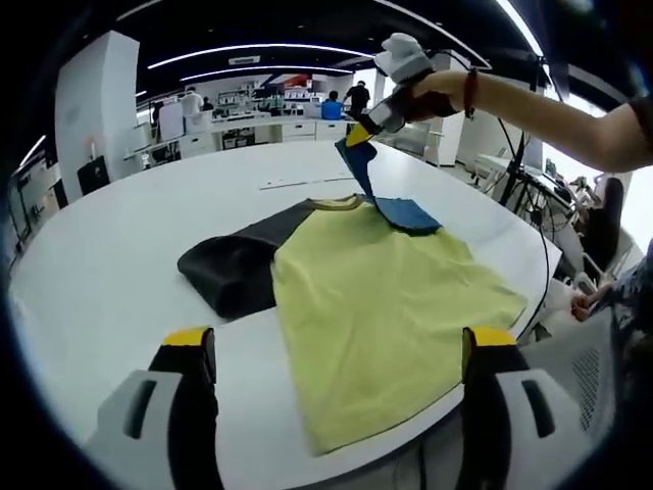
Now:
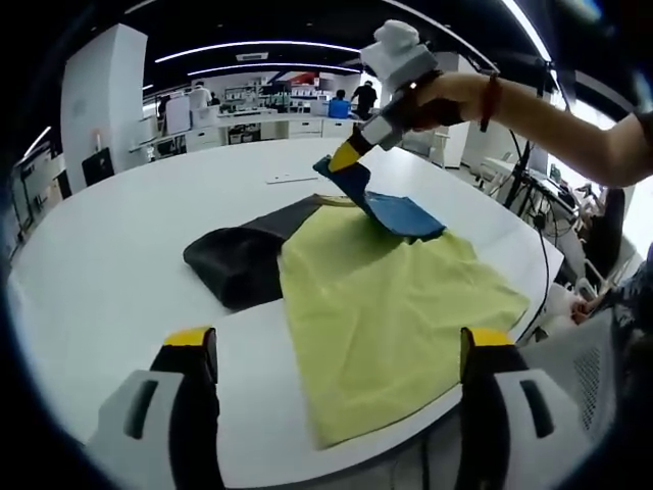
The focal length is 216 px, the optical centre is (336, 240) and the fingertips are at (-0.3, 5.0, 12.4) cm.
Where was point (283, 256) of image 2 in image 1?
[276, 263]
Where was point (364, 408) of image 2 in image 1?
[359, 415]
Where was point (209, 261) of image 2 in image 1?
[203, 271]
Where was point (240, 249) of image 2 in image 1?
[233, 258]
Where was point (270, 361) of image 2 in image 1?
[266, 370]
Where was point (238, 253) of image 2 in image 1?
[231, 262]
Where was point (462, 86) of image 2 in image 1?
[450, 80]
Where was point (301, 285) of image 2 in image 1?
[295, 292]
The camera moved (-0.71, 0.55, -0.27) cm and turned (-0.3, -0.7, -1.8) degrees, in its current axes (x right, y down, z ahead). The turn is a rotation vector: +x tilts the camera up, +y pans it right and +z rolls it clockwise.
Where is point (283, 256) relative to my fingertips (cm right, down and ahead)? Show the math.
In image 1: (276, 263)
Lens distortion: small
Without the rotation = (276, 263) rotated by (0.3, 0.7, 1.8) degrees = (278, 260)
Shift in x = 278 - 283 = -5 px, too small to triangulate
Estimated depth ~ 30.4 cm
Right of the camera = (x - centre x) * depth / focal length = (283 - 336) * 30.4 / 216 = -7.5 cm
Down from the camera = (y - centre y) * depth / focal length = (256 - 240) * 30.4 / 216 = 2.3 cm
Offset = (right, down, depth) - fingertips = (-7.5, 2.3, 30.4) - (-0.3, 5.0, 12.4) = (-7.2, -2.7, 18.0) cm
If I closed now, would that point be between the fingertips? no
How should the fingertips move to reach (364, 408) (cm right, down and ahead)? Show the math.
In image 1: (359, 415)
Lens distortion: too large to triangulate
Estimated depth ~ 15.0 cm
Right of the camera ~ 2.6 cm
Down from the camera ~ 15.1 cm
Offset = (right, down, depth) - fingertips = (2.6, 15.1, 15.0) - (-0.3, 5.0, 12.4) = (2.9, 10.1, 2.6) cm
If I closed now, would that point be between the fingertips? no
